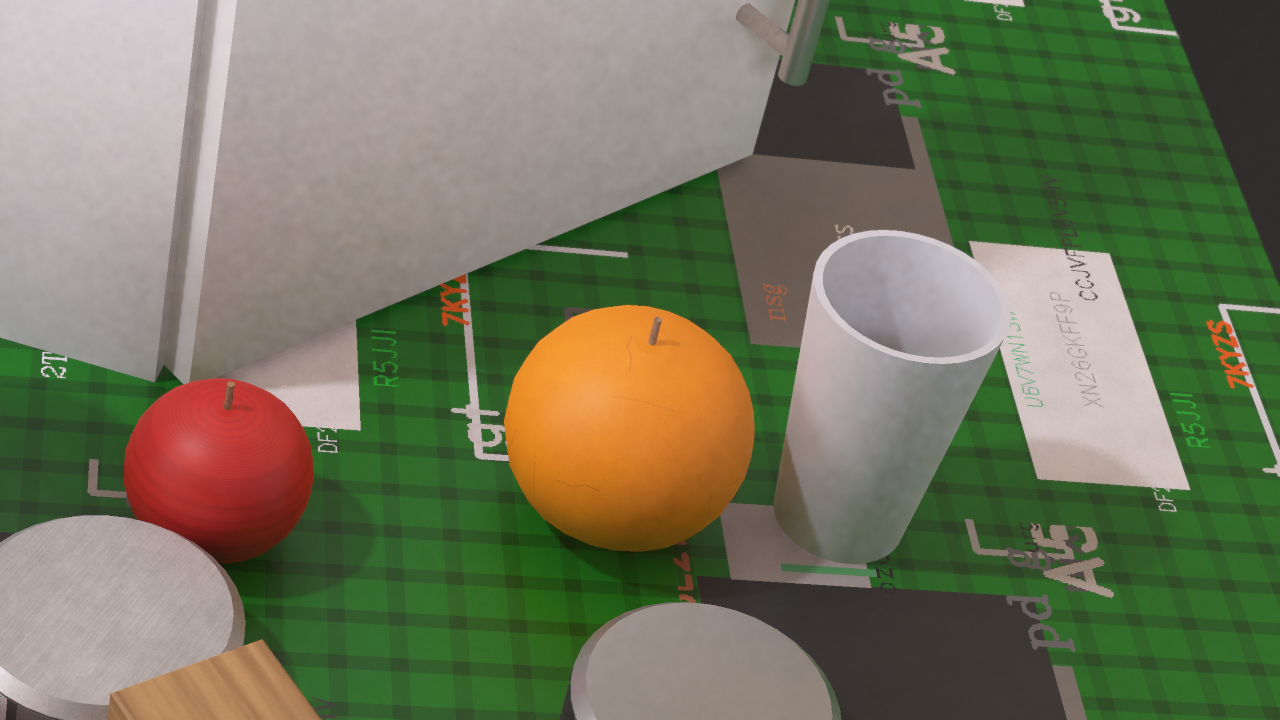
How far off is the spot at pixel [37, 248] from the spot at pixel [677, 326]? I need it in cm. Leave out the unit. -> 21.5
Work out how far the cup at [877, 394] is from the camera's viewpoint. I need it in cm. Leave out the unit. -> 92.6
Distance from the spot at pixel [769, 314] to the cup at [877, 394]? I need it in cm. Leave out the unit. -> 15.8
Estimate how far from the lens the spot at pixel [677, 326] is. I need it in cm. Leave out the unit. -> 94.6
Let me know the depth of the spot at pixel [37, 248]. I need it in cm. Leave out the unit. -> 96.0
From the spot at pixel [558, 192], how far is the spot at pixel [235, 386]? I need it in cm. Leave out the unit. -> 19.5
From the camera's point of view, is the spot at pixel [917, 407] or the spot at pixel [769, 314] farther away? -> spot at pixel [769, 314]
